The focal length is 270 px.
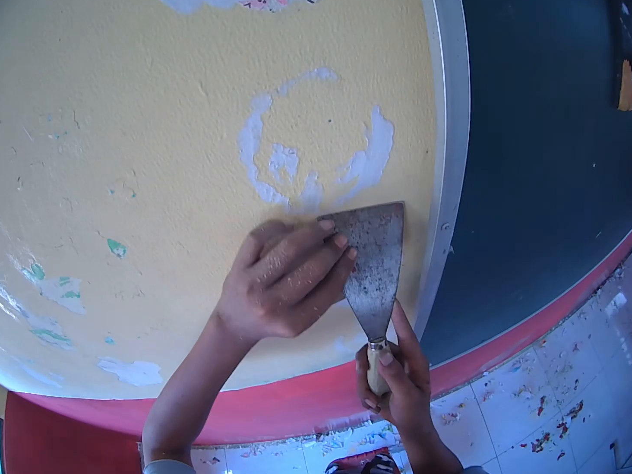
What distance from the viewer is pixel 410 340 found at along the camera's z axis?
0.22 meters

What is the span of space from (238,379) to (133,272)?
317 mm

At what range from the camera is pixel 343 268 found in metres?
0.20

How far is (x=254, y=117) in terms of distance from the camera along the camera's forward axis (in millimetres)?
146

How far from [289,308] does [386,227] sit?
0.337 feet

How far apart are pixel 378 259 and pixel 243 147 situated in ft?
0.45

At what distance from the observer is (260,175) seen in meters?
0.17

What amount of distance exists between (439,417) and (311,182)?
1.77 meters

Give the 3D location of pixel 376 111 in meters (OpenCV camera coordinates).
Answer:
(0.040, -0.083, 0.158)

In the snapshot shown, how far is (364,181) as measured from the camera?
19.4 centimetres

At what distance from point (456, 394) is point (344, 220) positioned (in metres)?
1.76

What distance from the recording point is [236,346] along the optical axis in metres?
0.22

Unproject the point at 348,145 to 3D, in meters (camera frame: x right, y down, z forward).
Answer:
(0.022, -0.062, 0.172)

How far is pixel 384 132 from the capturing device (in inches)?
6.67

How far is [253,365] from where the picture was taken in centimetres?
39.1

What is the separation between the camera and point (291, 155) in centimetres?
16.8

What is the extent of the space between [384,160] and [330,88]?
0.221ft

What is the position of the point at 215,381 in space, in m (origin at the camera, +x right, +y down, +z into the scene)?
(-0.100, 0.143, 0.225)
